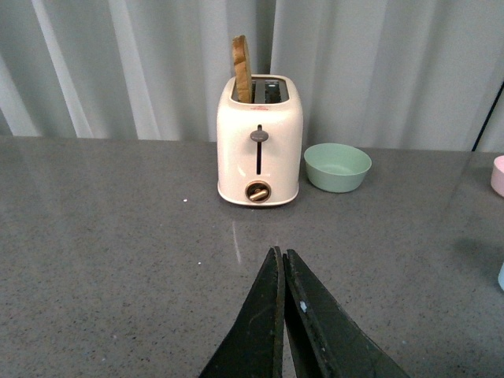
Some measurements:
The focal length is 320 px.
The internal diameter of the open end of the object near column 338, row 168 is 5 in.
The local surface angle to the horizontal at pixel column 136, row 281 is 0°.
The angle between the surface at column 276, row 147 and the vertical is 1°.
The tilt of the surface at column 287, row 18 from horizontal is 85°.
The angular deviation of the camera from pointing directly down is 58°.
